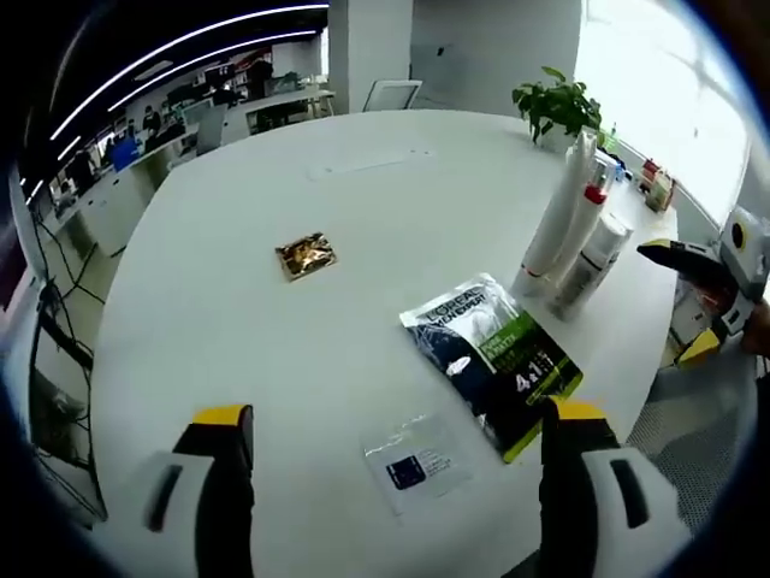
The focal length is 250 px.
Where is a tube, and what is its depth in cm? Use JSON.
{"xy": [556, 223], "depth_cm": 18.2}
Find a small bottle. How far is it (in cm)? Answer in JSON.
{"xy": [596, 259], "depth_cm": 16.9}
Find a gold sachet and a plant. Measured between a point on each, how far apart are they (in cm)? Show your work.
Gold sachet: pixel (303, 254), depth ≈ 28.9 cm
Plant: pixel (554, 108), depth ≈ 55.6 cm
Gap across the image ≈ 86.3 cm
Depth gap = 55.6 − 28.9 = 26.7 cm
Total distance = √(gap across the image² + depth gap²) = √(86.3² + 26.7²) = 90.3 cm
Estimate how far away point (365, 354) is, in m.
0.211
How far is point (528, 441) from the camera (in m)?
0.156
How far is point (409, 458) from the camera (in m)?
0.155
